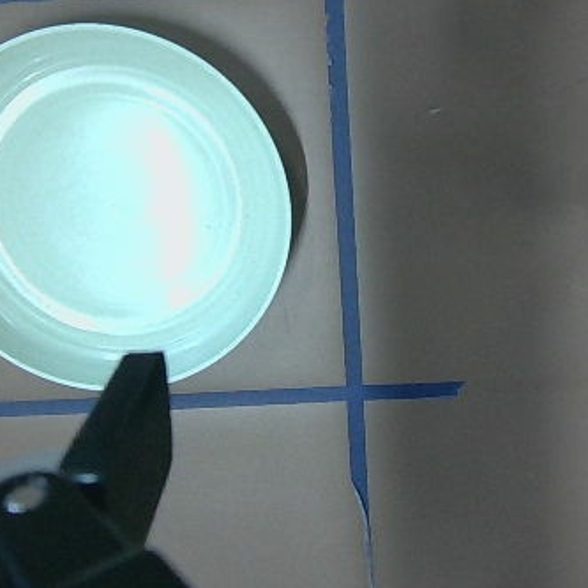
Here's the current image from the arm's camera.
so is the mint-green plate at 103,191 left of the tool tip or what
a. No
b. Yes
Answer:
b
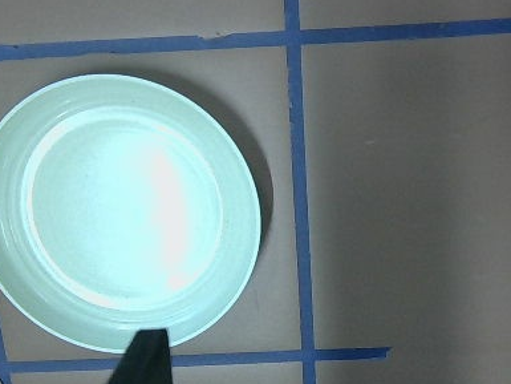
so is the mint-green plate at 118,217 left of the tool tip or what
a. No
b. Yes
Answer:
b
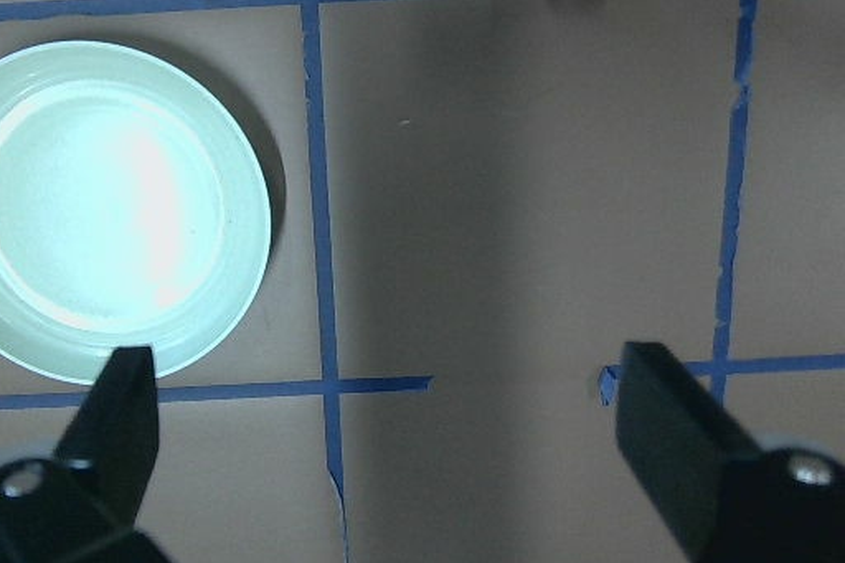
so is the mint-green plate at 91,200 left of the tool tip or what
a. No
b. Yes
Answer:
b
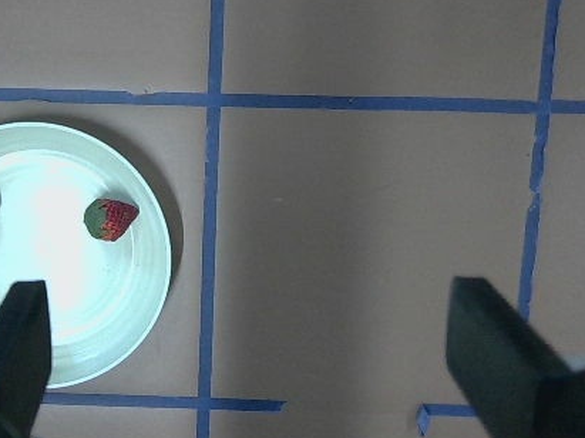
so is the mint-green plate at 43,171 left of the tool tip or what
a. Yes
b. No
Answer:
a
